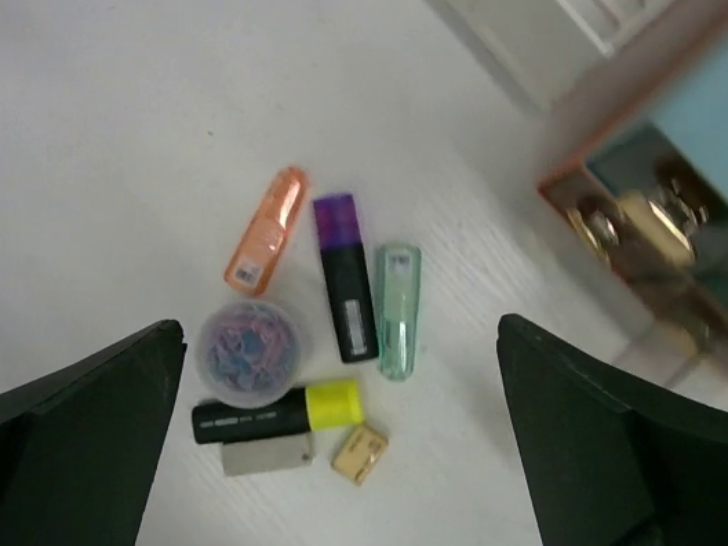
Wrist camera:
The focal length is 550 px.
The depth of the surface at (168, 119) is 35.4 cm.
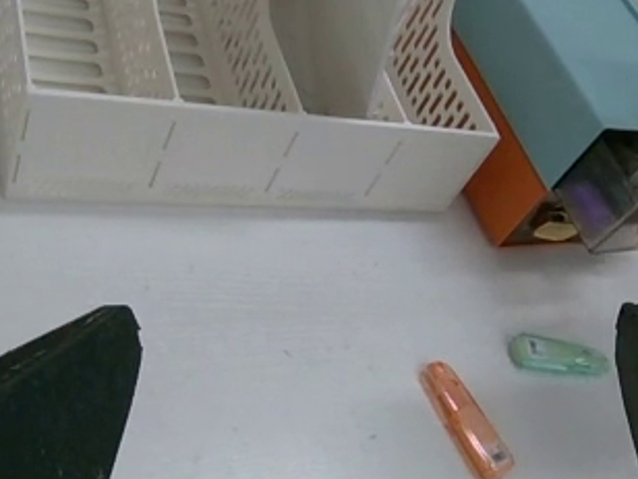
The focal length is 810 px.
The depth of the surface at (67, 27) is 60.3 cm.
